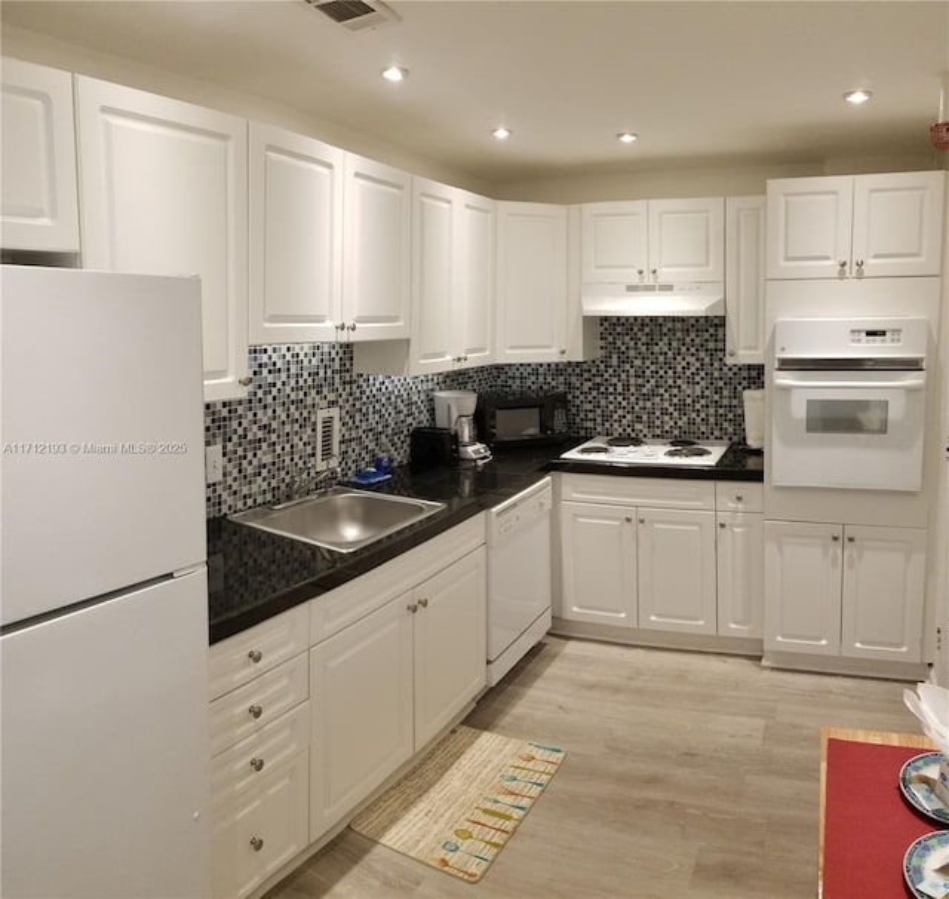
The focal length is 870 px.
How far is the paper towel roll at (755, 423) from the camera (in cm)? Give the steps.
Edges: (754, 388), (754, 449)
True size ≈ 30.5 cm
Apparent size = 449 - 388 = 61 px
Depth = focal length * true size / apparent size = 870 * 30.5 / 61 = 435.0 cm
